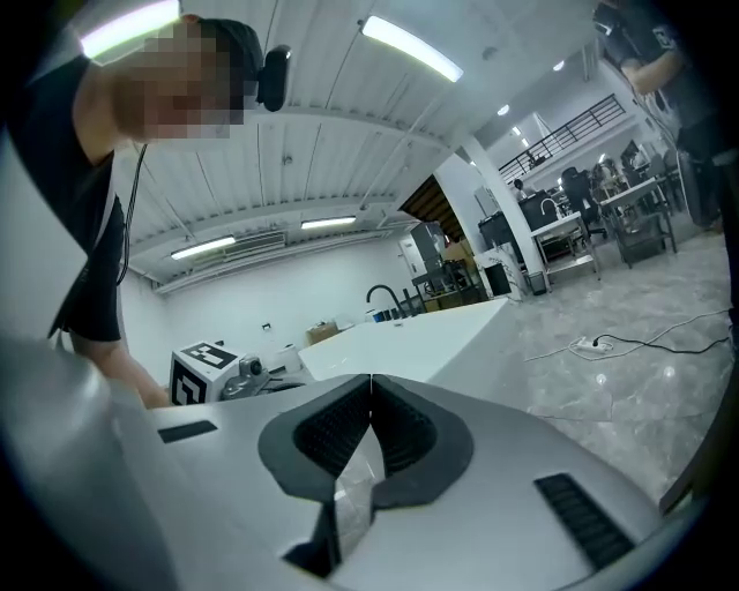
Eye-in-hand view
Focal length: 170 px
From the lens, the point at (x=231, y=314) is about 3303 millimetres away.
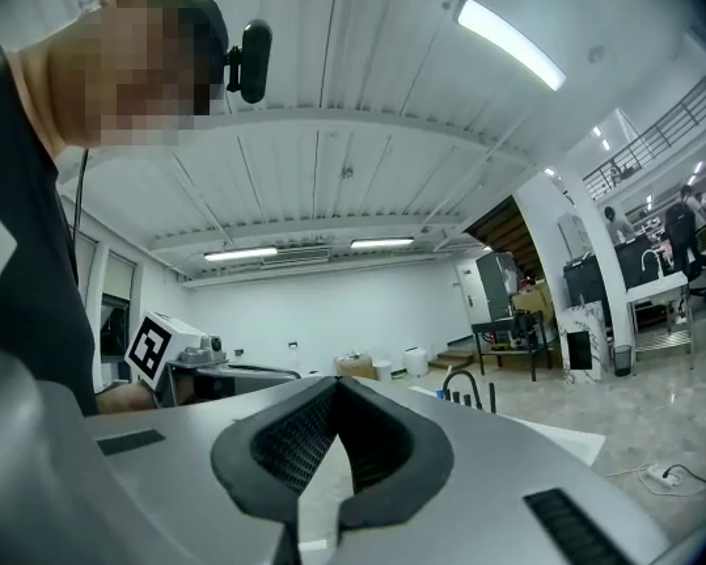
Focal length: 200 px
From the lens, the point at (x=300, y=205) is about 2570 millimetres away.
